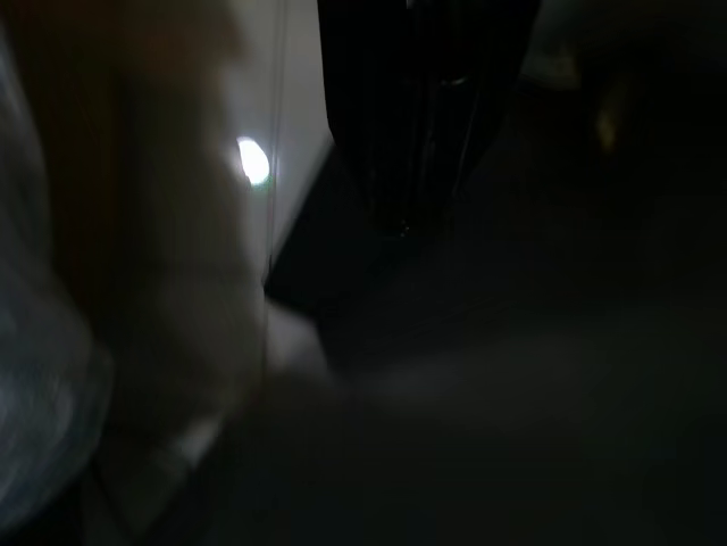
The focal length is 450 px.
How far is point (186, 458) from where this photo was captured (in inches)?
32.58

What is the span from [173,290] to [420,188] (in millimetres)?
786

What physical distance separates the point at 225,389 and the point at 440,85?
81.4cm

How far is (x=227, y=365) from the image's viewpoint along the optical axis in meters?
0.795

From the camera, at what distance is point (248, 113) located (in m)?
0.682

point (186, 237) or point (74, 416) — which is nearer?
point (74, 416)

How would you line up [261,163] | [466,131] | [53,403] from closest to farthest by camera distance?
[466,131] → [53,403] → [261,163]

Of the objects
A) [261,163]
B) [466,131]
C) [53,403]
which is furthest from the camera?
[261,163]

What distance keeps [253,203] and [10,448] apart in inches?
18.27

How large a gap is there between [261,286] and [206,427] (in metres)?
0.296

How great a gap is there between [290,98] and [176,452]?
65.6 cm

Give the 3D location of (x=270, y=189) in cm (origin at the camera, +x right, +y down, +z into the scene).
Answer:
(-14.8, -14.1, 70.3)

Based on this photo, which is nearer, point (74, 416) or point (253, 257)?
point (74, 416)

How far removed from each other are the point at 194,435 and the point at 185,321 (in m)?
0.214

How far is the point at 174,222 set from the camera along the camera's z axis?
762 millimetres

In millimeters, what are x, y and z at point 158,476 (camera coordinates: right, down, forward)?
(-389, 367, 835)

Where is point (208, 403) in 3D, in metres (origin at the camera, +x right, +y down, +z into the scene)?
(-0.286, 0.224, 0.815)

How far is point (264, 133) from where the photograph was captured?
0.686 m

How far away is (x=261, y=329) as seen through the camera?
76.3cm

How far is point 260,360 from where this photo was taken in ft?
2.555

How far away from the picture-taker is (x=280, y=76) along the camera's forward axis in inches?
26.07

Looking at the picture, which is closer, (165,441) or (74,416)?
(74,416)

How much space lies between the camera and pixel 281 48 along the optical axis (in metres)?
0.646
